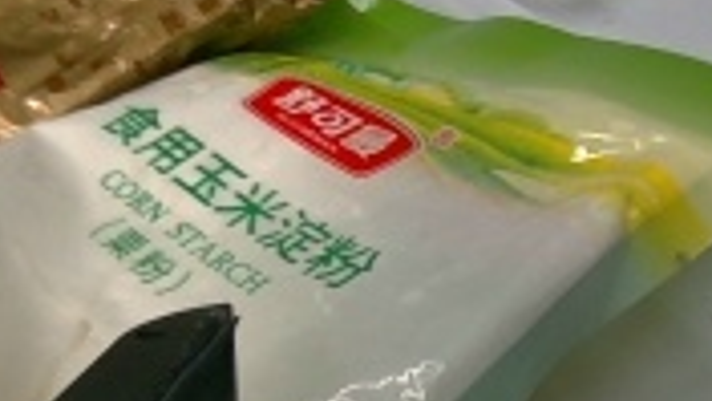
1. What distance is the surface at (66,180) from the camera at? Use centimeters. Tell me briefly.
I'd estimate 17.5 centimetres.
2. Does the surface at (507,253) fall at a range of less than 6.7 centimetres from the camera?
No
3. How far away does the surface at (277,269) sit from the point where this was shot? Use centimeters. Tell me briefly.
Looks like 15.4 centimetres.
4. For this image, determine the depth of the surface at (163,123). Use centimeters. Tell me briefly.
Roughly 18.4 centimetres from the viewpoint.
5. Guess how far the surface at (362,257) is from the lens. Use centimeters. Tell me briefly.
Close to 15.2 centimetres.
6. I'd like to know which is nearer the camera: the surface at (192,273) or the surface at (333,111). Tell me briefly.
It looks like the surface at (192,273) is nearer.
